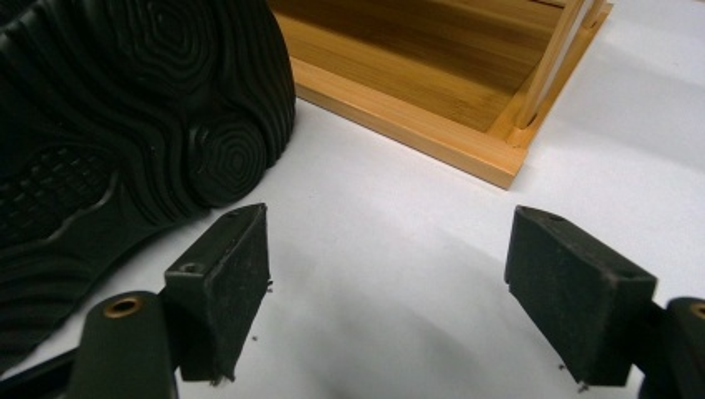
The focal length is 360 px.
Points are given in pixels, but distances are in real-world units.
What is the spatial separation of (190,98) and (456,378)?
12.4 centimetres

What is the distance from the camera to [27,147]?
9.1cm

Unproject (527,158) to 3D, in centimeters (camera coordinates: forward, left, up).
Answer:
(17.4, -8.6, 2.0)

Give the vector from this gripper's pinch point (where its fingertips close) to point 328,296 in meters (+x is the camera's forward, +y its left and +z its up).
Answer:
(0.016, 0.017, -0.026)

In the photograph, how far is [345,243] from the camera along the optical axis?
143 mm

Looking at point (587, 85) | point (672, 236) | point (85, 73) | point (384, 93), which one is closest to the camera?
point (85, 73)

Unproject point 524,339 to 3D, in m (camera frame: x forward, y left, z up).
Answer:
(0.118, -0.057, -0.046)

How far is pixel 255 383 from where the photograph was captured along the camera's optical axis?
0.362 ft

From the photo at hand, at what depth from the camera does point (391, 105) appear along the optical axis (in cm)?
18.6

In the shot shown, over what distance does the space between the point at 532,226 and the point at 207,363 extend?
0.257 ft

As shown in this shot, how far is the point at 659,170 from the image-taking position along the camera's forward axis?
169mm

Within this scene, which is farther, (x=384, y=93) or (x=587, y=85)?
(x=587, y=85)

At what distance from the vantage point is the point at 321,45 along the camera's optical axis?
0.236m

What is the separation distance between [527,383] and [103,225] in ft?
0.461

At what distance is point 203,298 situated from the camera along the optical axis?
0.208 feet

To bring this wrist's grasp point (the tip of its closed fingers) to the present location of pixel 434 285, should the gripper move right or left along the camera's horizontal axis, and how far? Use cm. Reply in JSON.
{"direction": "right", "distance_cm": 2.1}

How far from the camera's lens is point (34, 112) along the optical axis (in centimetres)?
8.9

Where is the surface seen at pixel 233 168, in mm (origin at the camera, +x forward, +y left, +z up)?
(144, 47, 13)

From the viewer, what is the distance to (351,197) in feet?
0.520

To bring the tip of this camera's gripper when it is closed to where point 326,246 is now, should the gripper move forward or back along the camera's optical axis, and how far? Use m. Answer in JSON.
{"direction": "forward", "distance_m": 0.029}

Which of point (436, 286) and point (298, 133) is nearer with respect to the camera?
point (436, 286)

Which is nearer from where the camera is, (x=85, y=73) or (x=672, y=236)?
(x=85, y=73)

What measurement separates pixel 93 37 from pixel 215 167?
0.055 m

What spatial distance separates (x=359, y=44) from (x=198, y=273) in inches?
8.37

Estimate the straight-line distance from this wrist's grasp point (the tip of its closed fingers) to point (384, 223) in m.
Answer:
0.037

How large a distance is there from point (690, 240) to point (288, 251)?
0.160 m

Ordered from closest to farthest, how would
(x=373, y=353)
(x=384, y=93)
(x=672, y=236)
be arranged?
(x=373, y=353) → (x=672, y=236) → (x=384, y=93)
